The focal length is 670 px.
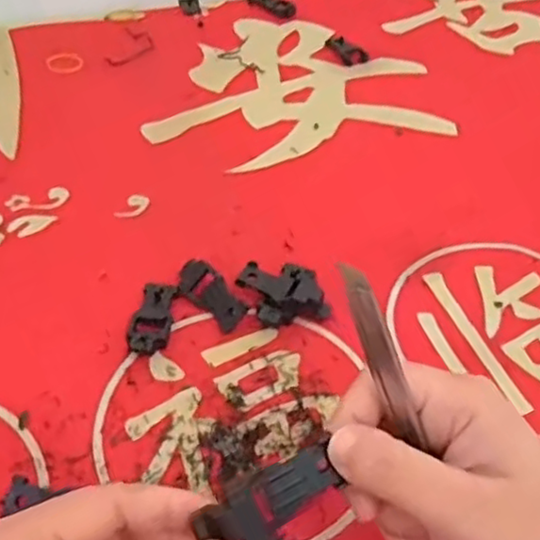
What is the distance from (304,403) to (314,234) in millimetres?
133

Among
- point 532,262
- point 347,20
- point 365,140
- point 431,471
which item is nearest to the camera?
point 431,471

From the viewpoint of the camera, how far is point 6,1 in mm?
647

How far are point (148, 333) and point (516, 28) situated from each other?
52.9 centimetres

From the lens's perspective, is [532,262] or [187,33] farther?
[187,33]

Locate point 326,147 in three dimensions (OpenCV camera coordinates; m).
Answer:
(0.044, -0.095, 0.513)

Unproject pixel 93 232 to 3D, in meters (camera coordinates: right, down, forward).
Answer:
(-0.112, -0.024, 0.427)

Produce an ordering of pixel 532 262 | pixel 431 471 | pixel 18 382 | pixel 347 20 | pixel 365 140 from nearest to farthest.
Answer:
pixel 431 471
pixel 18 382
pixel 532 262
pixel 365 140
pixel 347 20

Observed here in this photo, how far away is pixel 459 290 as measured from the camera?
40.6 centimetres

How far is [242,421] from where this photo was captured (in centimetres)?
33.5

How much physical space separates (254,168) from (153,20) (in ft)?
0.780

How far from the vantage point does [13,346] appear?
1.190 feet

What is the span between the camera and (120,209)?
0.446 metres

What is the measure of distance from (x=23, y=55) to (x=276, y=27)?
0.768 feet

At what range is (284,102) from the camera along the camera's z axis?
0.552 metres

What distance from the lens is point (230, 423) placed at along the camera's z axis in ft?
1.097

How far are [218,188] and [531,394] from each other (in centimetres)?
24.4

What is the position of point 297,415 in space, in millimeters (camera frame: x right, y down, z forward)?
(14, 73, 340)

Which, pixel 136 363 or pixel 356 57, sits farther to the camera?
pixel 356 57

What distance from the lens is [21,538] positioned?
212 mm

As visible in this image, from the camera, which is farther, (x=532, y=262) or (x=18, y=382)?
(x=532, y=262)

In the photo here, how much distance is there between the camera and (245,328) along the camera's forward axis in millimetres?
377

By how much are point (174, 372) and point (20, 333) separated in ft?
0.294
